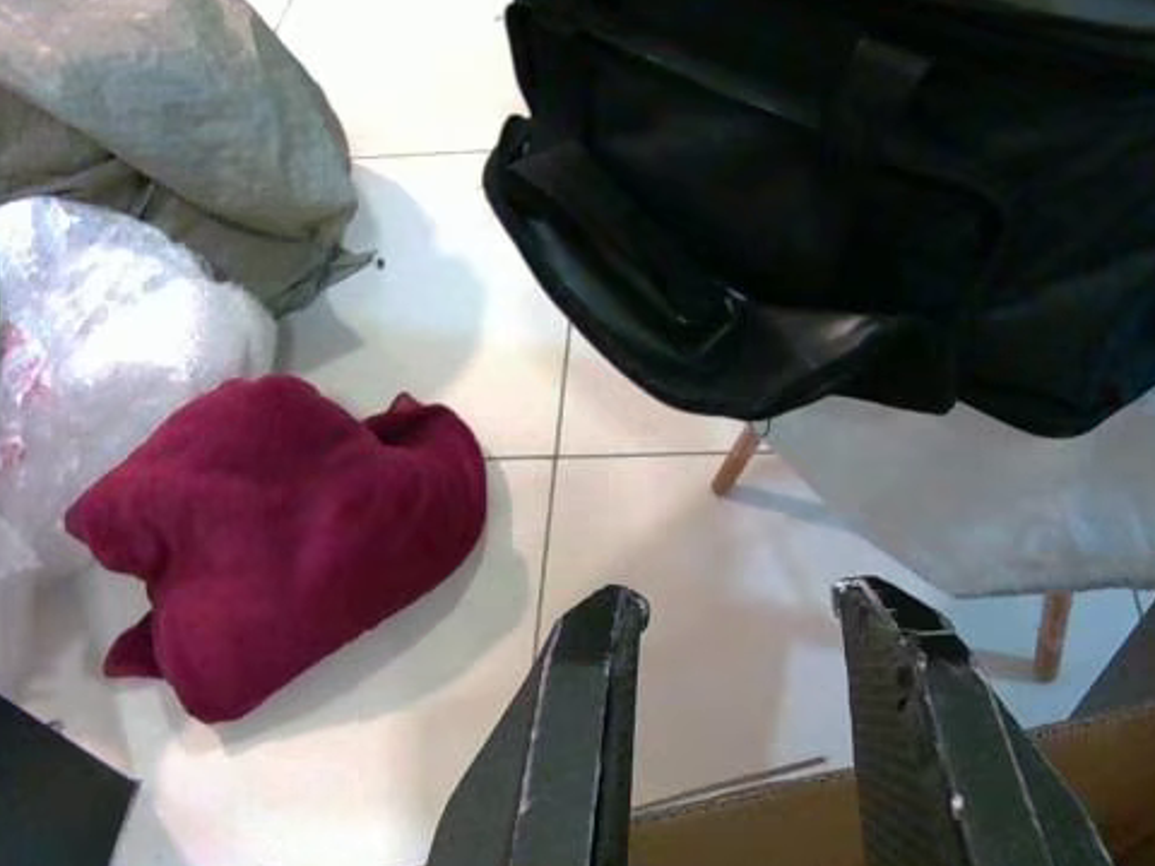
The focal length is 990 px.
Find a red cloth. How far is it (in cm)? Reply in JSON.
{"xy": [285, 525], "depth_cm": 82.7}
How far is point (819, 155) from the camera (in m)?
0.449
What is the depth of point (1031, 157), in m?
0.399
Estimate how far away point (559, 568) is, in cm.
94.2
